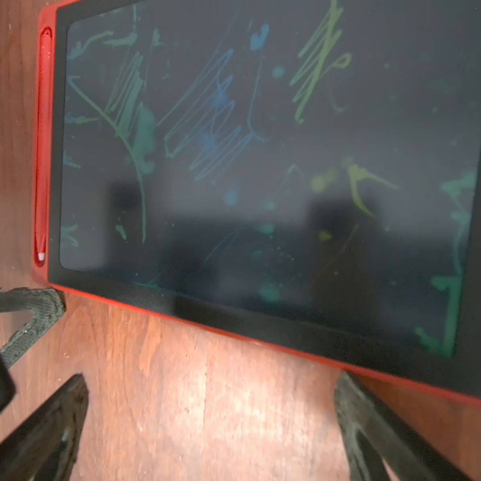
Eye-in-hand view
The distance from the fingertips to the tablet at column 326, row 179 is 7.9 centimeters.
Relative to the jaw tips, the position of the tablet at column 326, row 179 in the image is higher.
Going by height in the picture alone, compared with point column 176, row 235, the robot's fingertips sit lower.
